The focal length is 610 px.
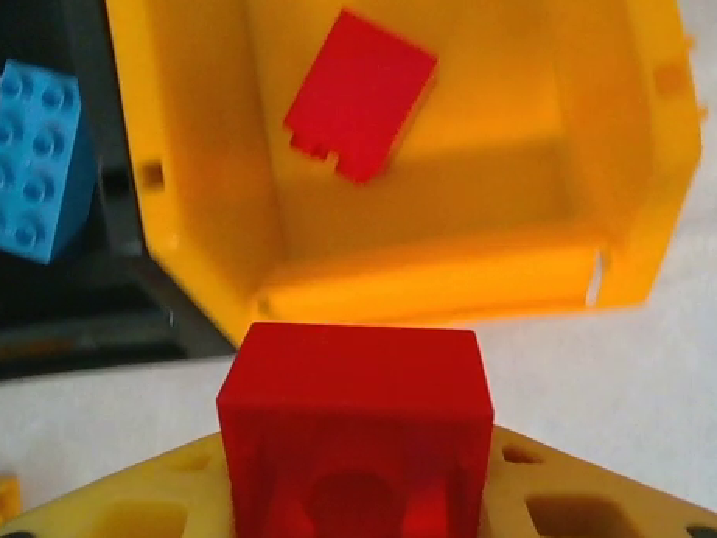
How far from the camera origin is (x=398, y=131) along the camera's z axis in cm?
17.8

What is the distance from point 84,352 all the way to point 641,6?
0.602ft

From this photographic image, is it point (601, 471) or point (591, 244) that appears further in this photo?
point (591, 244)

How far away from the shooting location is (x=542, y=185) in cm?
20.1

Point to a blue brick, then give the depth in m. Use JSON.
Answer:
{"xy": [27, 164], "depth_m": 0.204}

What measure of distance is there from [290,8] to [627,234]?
0.13 meters

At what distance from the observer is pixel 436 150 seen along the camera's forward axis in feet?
0.67

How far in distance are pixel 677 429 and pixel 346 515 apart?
17.1 centimetres

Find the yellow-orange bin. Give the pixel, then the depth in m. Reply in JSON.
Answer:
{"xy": [626, 94], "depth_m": 0.137}

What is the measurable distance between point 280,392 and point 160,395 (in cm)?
18.1

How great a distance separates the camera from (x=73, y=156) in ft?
0.67

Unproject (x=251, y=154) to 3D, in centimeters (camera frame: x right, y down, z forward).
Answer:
(-3.4, -3.7, 19.4)

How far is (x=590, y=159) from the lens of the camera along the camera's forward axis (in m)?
0.17

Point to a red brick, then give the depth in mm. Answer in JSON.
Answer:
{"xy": [356, 482], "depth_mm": 74}

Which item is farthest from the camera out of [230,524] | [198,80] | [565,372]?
[565,372]

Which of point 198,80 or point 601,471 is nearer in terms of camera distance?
point 601,471

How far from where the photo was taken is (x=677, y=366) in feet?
0.67

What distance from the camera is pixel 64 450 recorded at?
0.805 ft

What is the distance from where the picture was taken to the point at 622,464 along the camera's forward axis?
0.693 feet

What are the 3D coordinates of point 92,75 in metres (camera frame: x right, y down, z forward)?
(-0.062, -0.045, 0.139)
